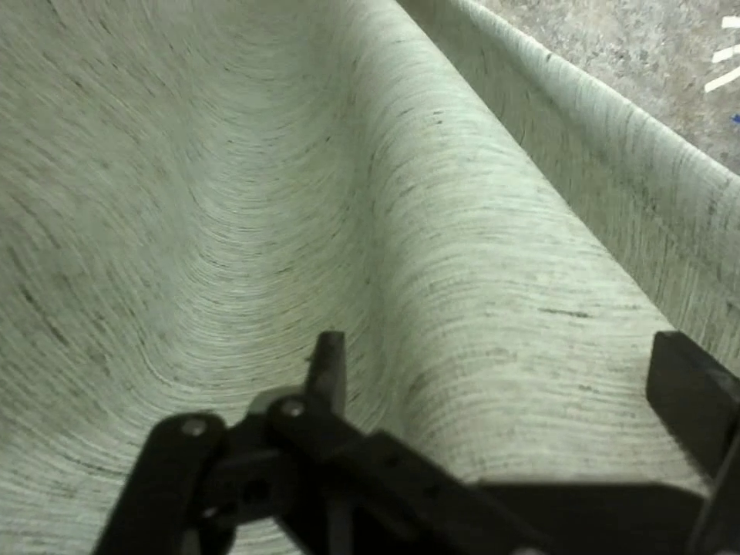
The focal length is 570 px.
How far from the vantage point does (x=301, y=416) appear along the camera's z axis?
4.45 inches

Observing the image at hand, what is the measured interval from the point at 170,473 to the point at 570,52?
151.4cm

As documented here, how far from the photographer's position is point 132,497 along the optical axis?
9.2cm

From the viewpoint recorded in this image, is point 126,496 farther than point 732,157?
No

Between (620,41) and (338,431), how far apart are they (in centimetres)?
154.6

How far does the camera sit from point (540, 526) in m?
0.086

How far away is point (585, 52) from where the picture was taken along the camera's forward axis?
1389mm

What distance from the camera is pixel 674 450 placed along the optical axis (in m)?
0.133

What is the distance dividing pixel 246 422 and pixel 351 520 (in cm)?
3.4

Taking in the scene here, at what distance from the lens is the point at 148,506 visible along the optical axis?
90mm

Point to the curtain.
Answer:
(507,254)

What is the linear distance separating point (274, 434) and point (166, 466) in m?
0.021

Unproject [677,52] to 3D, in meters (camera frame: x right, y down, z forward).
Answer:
(0.776, -0.568, 1.409)

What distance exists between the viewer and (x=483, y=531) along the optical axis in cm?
7.4

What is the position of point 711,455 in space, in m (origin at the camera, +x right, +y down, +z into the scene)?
(0.077, 0.040, 0.125)

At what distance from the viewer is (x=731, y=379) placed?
0.404 ft

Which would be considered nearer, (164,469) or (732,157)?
(164,469)
